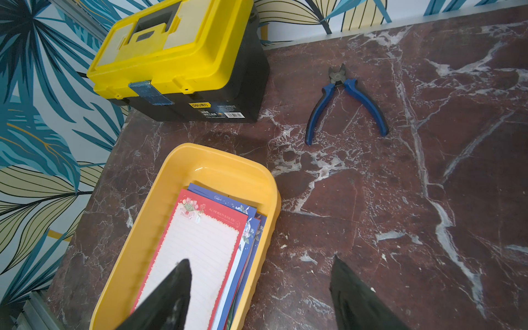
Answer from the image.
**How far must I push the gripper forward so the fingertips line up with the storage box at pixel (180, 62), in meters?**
Something like 0.234 m.

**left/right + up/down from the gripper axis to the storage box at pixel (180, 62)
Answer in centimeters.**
It's 11.5 cm to the left and 8.9 cm up.

